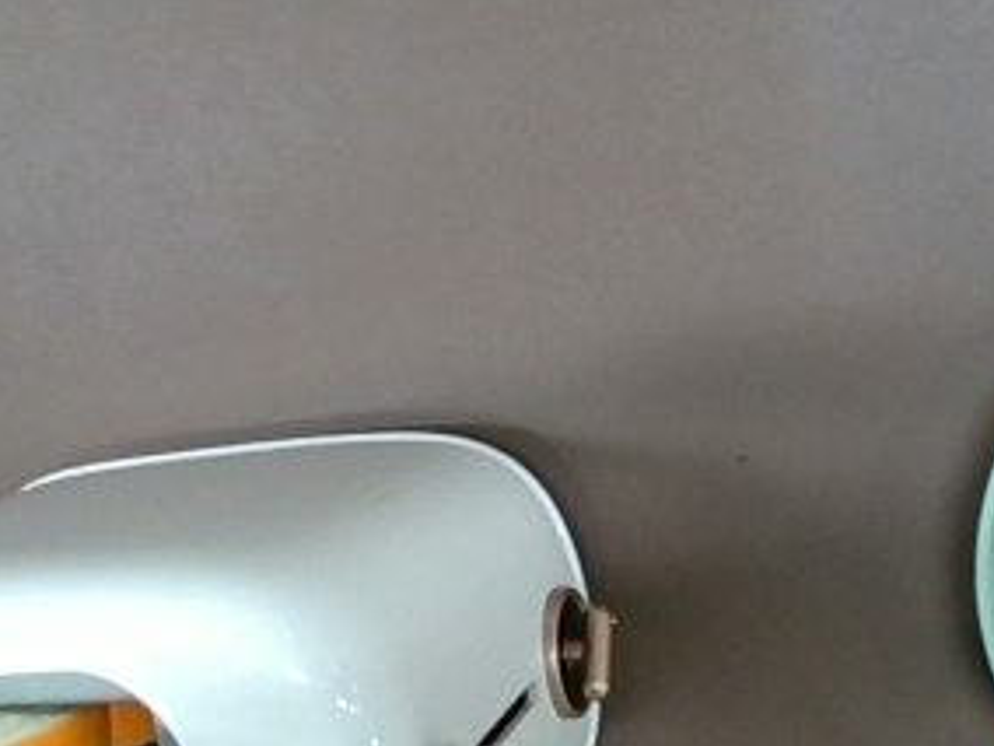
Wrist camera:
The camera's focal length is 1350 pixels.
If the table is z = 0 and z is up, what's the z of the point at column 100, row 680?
15.7 centimetres.
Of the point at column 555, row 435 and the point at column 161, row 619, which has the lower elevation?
The point at column 555, row 435.
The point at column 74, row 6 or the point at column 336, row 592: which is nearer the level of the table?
The point at column 74, row 6.
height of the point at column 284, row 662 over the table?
15.6 centimetres.
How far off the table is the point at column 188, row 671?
16.0 centimetres.
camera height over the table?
40.8 centimetres.
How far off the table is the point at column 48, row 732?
16.3 centimetres.
